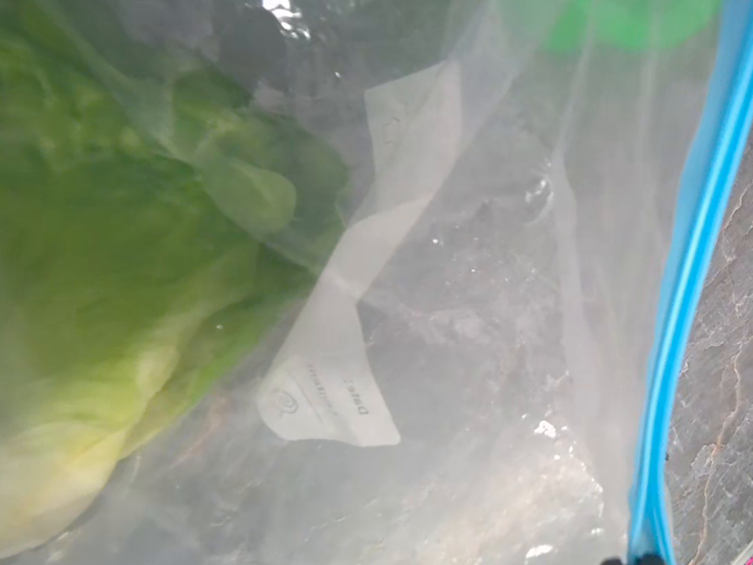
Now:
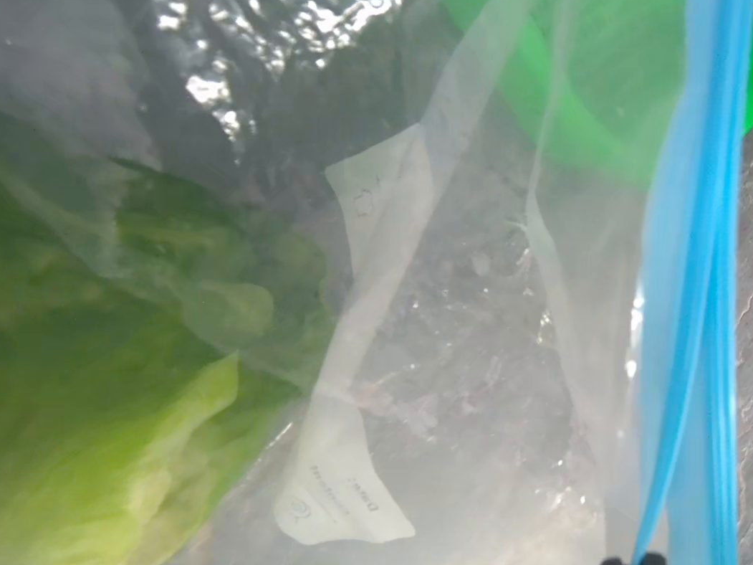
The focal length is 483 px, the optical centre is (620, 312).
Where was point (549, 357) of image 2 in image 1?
[543, 244]
